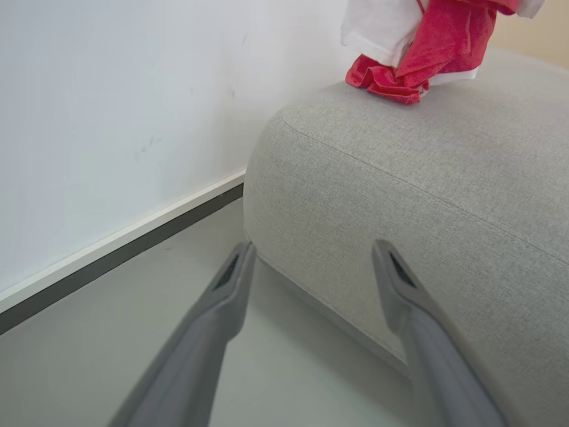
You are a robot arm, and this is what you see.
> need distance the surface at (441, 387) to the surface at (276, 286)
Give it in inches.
20.9 inches
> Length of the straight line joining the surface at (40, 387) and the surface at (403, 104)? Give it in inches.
Roughly 24.6 inches in a straight line.
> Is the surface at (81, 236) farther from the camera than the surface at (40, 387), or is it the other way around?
The surface at (81, 236), I'd say.
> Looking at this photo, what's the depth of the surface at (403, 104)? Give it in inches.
14.7 inches from the camera.
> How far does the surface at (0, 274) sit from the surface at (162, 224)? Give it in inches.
Just about 10.0 inches.
